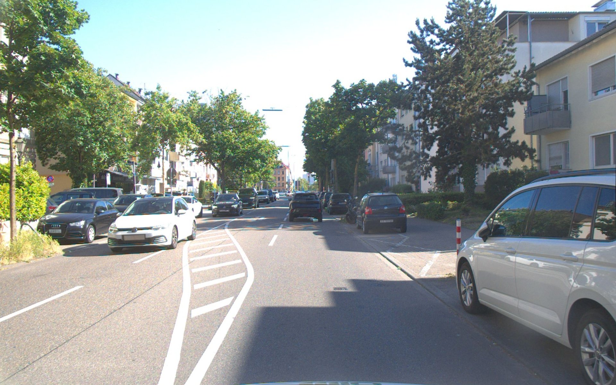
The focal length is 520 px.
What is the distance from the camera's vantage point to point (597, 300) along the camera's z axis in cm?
399

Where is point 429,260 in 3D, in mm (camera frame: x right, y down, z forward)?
(2626, 1530, 11685)

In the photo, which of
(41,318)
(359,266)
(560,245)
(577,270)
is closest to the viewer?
(577,270)

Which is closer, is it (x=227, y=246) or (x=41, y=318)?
(x=41, y=318)

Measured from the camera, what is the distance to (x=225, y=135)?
51.5 meters

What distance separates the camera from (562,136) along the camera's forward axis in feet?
89.2

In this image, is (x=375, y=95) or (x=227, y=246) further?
(x=375, y=95)

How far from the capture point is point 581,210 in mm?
4349

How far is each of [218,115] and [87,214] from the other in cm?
3612

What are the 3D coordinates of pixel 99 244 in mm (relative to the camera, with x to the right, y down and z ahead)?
(-7019, 1741, 17001)

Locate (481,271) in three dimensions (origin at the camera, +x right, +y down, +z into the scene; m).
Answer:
(2.02, 0.94, 6.20)

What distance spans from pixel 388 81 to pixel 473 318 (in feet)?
67.3

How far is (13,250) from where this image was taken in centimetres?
1293

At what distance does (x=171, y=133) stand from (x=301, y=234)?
14673 mm

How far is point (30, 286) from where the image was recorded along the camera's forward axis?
9.19 meters

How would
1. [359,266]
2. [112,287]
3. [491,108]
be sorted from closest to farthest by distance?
[112,287], [359,266], [491,108]

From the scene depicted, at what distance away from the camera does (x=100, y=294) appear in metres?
7.89

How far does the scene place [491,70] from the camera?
80.9ft

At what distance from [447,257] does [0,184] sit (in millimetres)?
19139

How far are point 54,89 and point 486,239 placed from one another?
12.3 meters

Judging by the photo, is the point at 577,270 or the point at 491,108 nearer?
the point at 577,270

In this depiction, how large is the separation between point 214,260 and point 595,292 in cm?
882

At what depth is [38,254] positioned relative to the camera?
13.6 metres
